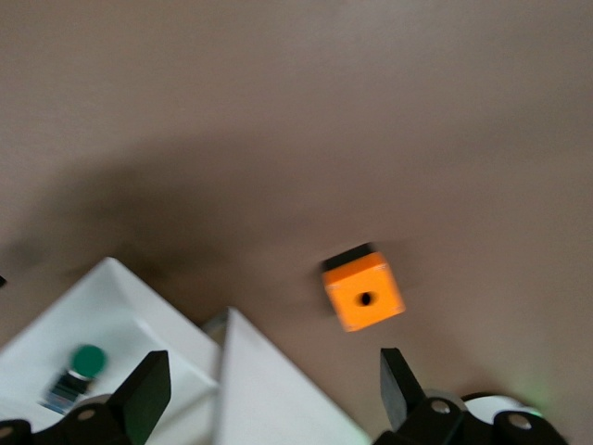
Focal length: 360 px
Query: Say the green cap seen at 89,359 is blown leftward. Does it drift toward the edge or the middle of the image?
Result: the edge
Query: Is the green cap seen at 89,359 less likely than the orange box seen at 361,287 to fit entirely within the robot hand?
Result: no
